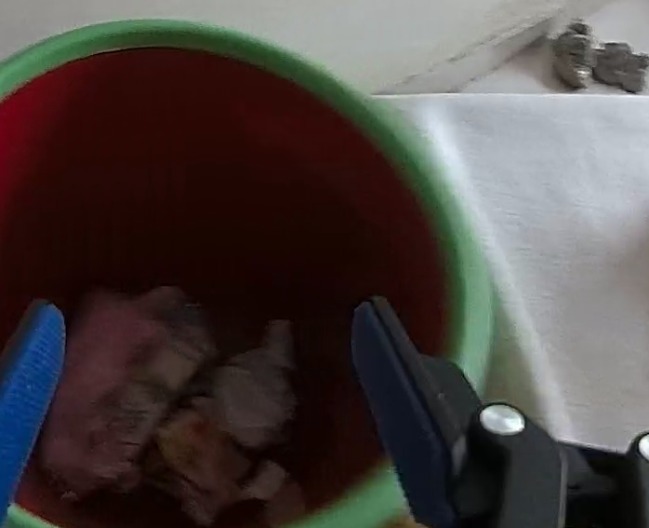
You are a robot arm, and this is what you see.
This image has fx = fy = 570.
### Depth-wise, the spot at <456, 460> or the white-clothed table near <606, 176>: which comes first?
The spot at <456, 460>.

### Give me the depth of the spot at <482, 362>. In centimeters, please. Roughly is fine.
20 centimetres.

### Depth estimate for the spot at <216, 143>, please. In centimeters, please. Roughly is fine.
30 centimetres.

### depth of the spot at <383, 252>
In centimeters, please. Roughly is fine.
28 centimetres.

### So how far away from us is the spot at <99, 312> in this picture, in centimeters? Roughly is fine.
35 centimetres.

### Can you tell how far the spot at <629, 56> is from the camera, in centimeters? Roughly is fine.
113 centimetres.

